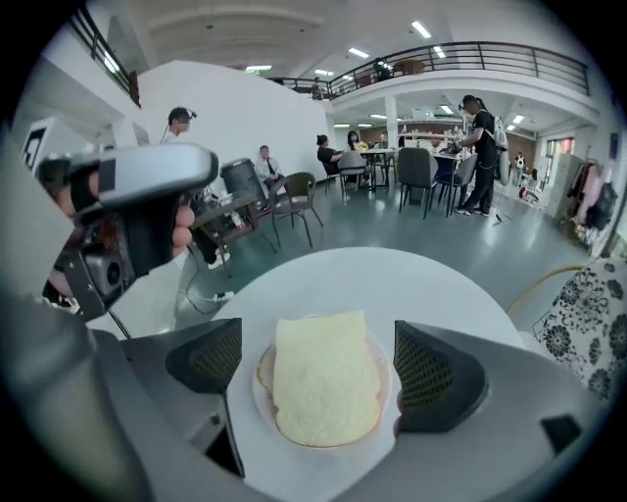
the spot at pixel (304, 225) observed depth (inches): 77
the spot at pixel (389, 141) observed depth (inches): 140
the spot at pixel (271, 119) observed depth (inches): 94
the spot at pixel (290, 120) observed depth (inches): 103
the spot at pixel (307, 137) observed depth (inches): 118
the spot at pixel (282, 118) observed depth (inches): 98
